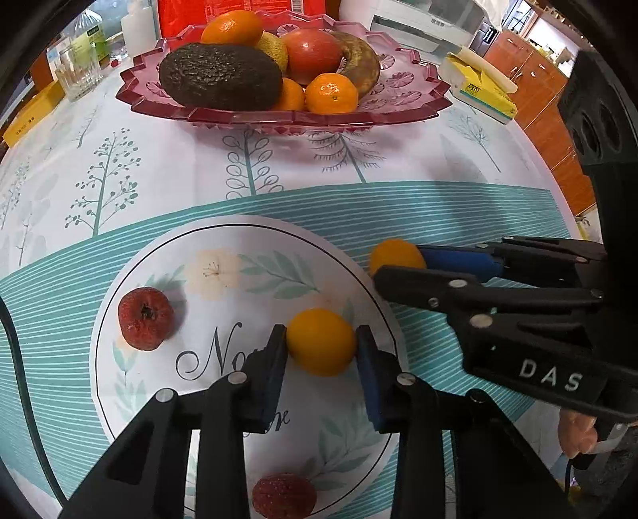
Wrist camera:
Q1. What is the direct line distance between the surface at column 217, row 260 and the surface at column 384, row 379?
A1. 10.9 centimeters

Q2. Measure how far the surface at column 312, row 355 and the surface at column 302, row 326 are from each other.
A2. 1.4 centimeters

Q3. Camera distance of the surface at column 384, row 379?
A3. 7.8 centimeters

